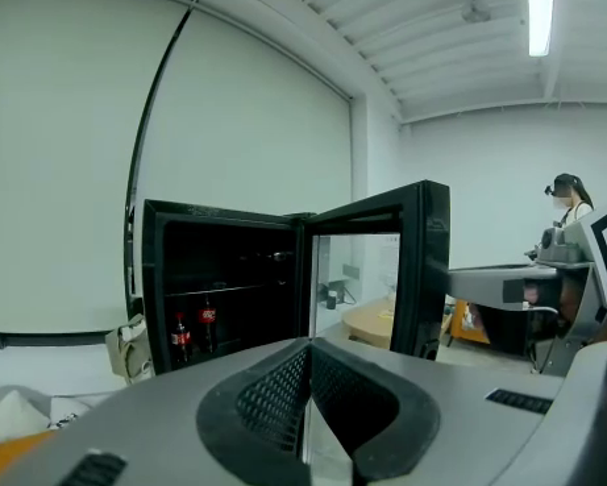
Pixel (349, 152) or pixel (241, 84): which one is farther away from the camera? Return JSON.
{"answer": "pixel (349, 152)"}
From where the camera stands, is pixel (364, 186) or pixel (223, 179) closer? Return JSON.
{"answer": "pixel (223, 179)"}
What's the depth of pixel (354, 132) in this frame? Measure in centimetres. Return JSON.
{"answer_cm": 189}
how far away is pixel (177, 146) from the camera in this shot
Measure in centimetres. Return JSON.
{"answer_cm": 92}
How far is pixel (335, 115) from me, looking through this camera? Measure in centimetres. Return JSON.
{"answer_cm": 174}
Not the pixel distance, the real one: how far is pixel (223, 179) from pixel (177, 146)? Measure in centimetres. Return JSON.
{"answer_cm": 32}
